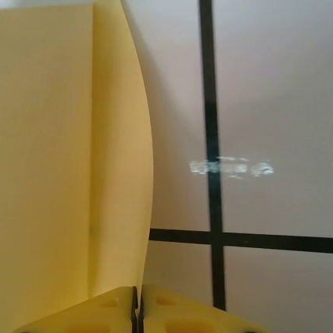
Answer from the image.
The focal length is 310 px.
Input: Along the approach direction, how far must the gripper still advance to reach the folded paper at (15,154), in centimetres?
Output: 2.2
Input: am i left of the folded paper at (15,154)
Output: no
